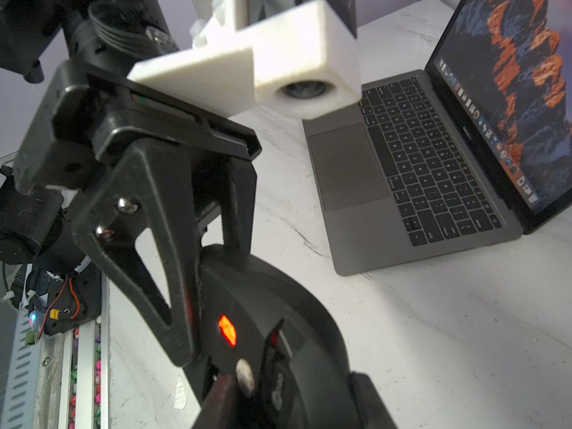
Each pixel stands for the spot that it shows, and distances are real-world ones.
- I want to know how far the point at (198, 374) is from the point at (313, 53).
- 11.2 centimeters
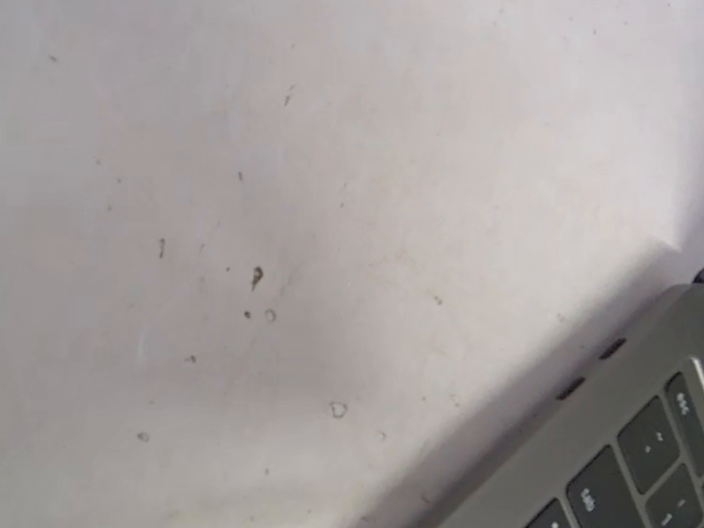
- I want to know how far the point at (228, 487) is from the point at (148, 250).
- 4.4 centimeters
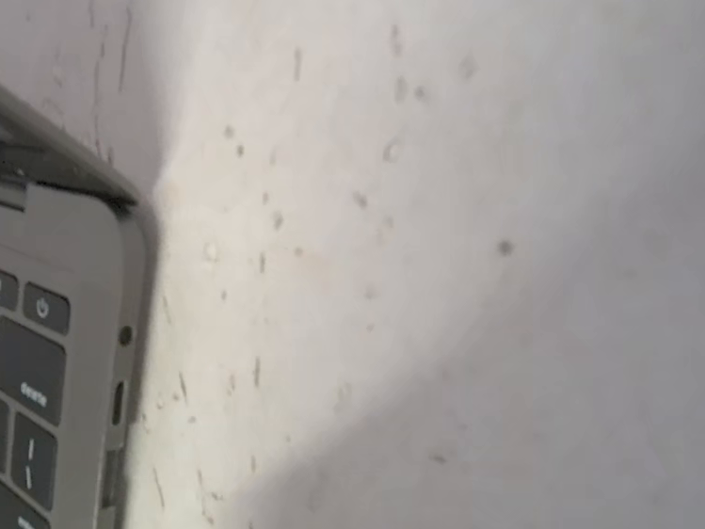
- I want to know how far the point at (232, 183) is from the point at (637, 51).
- 5.4 centimeters
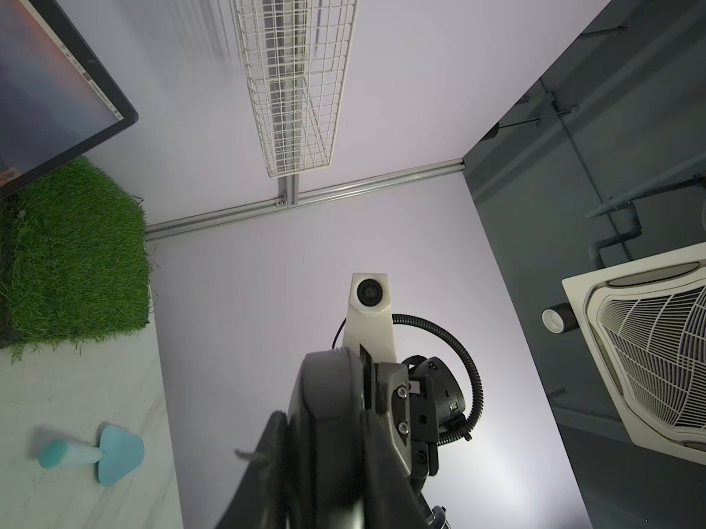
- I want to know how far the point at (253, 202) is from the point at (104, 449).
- 58.4 centimeters
